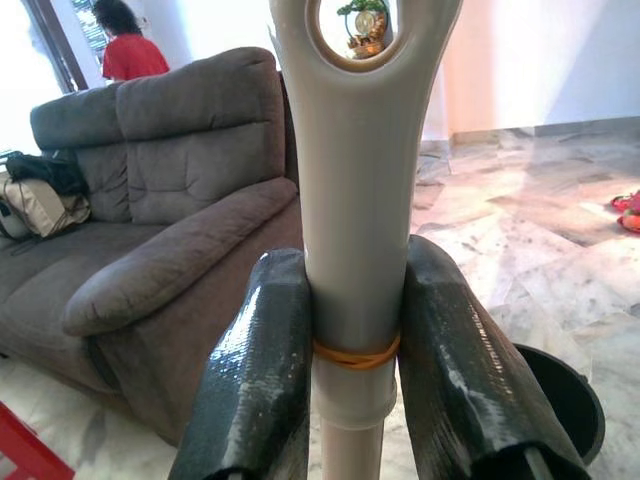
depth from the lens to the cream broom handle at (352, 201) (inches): 3
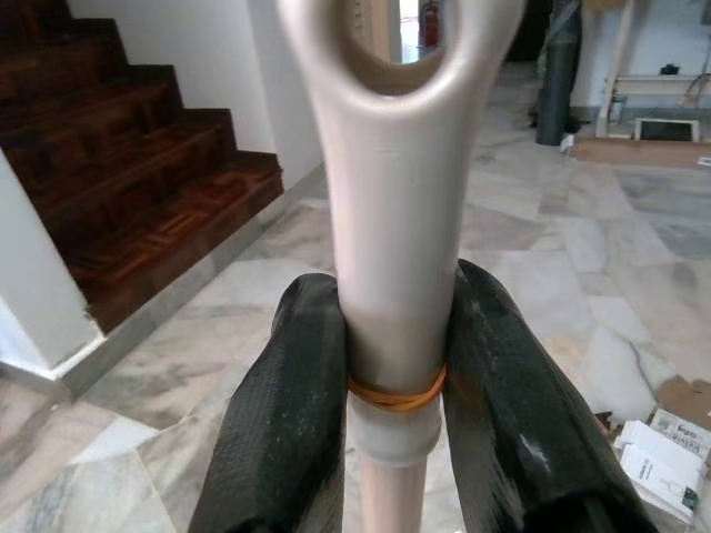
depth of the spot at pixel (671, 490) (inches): 31
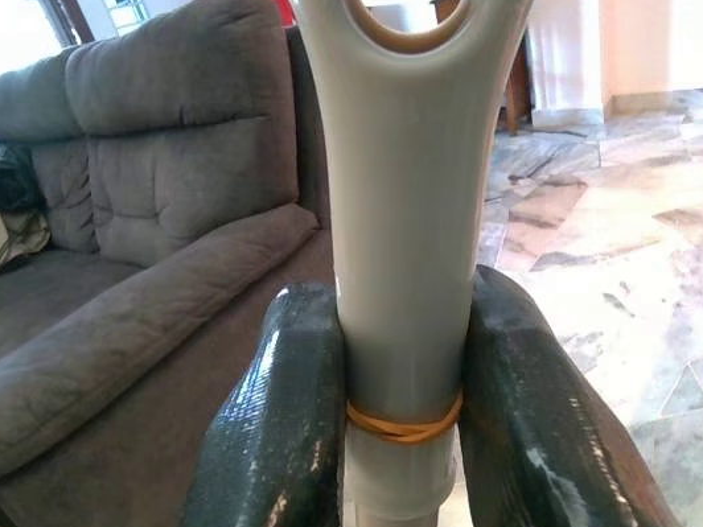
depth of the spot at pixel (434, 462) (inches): 4
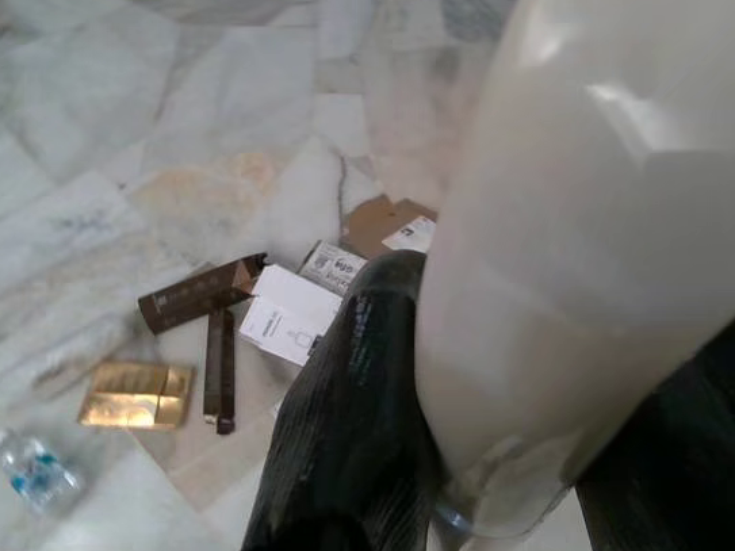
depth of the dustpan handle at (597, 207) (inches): 2
